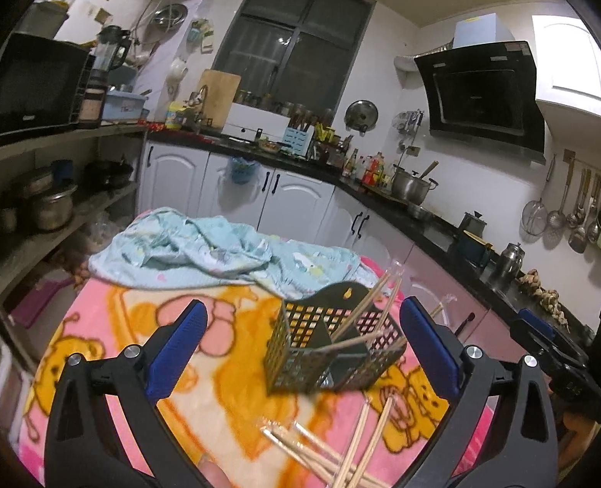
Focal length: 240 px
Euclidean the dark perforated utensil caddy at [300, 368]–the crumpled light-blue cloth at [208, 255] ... 13 inches
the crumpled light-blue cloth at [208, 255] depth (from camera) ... 20 inches
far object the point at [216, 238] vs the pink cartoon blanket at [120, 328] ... the point at [216, 238]
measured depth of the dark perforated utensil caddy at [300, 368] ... 10 inches
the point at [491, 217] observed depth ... 37 inches
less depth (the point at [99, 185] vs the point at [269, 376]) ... the point at [269, 376]
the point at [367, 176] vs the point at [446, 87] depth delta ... 26 inches
